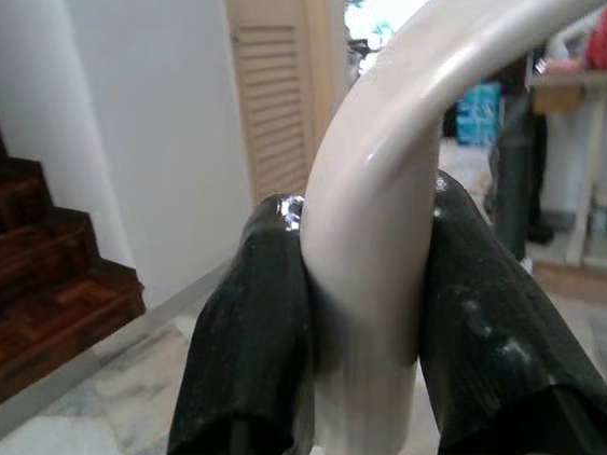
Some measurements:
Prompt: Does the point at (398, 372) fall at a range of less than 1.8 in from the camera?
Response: no

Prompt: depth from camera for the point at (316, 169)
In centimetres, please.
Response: Looks like 6.6 cm.

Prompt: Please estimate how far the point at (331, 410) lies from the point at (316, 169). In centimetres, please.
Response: ~4.8 cm

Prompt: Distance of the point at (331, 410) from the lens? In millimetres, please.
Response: The depth is 85 mm.

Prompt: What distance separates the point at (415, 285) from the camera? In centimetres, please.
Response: 6.8 cm.

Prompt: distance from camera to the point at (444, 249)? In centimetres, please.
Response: The depth is 6.8 cm.

